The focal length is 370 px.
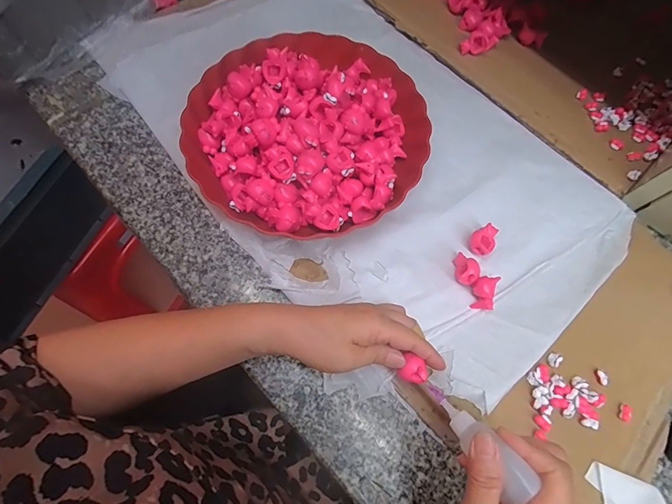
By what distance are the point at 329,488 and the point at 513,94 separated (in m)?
0.494

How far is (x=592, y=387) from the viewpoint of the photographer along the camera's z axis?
0.340m

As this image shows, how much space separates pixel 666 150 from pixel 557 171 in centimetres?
12.9

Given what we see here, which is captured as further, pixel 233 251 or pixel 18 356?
pixel 233 251

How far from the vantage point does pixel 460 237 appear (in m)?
0.380

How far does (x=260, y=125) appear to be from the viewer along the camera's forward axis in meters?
0.344

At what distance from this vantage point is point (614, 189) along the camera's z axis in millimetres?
408

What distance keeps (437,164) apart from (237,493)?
351 millimetres

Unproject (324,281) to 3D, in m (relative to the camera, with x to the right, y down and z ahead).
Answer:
(-0.011, 0.029, 0.361)

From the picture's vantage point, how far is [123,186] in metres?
0.392

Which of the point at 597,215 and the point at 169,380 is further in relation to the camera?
the point at 597,215

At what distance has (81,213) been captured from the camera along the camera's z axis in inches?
23.10

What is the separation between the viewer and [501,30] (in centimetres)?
46.0

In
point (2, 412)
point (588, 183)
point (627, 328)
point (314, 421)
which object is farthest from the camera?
point (588, 183)

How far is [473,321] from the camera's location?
0.352 m

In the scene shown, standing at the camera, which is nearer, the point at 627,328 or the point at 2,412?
the point at 2,412

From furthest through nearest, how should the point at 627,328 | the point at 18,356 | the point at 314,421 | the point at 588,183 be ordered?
1. the point at 588,183
2. the point at 627,328
3. the point at 314,421
4. the point at 18,356

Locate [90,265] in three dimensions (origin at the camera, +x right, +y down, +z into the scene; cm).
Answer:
(-42.8, 2.4, 64.1)

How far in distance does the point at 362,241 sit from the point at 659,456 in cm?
33.1

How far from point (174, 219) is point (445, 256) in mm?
283

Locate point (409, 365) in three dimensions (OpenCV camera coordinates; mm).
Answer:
(61, 93, 302)

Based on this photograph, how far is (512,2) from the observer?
0.469 meters

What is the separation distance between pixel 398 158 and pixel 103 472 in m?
0.352
